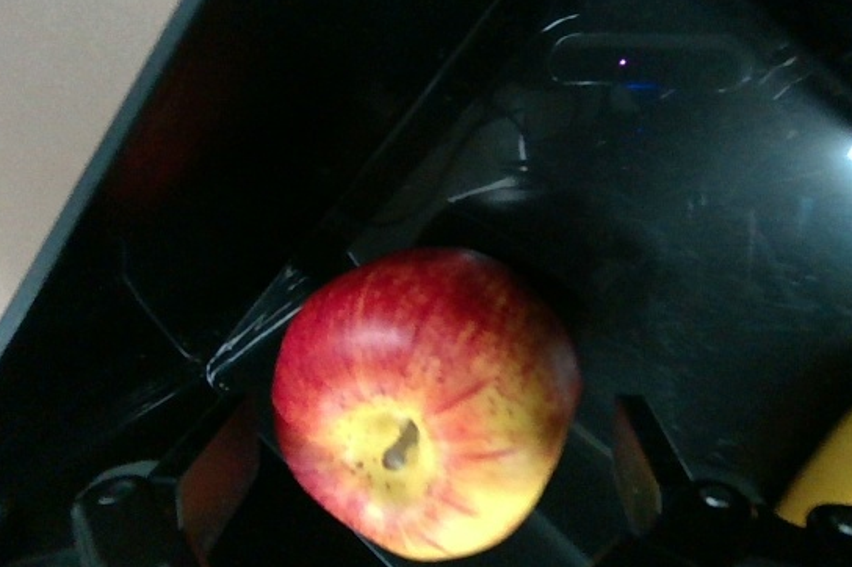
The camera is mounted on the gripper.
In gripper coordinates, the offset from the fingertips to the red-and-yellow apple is zero centimetres to the left, two centimetres up and four centimetres back.
